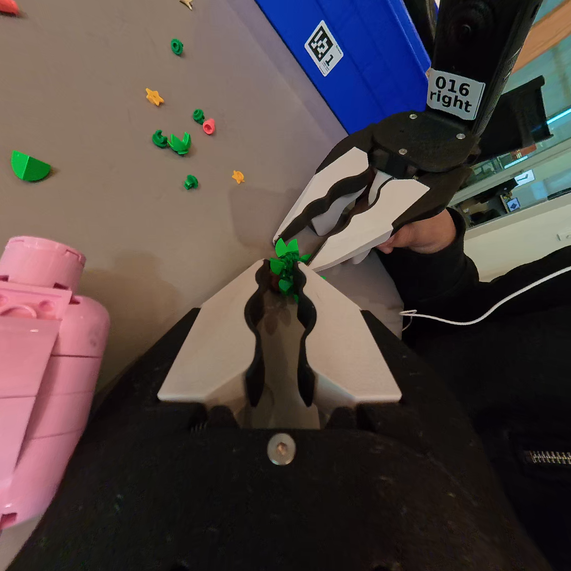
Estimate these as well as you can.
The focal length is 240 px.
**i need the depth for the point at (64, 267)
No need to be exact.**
0.06 m.

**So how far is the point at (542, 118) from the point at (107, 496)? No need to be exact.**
1.93 m.

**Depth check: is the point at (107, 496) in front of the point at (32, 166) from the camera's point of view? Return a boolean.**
True

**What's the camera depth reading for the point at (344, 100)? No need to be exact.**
0.32 m.

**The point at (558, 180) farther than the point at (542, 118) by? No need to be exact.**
2.43 m.

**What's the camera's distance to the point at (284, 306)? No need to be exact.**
0.17 m.

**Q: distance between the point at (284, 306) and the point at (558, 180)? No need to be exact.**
5.60 m.

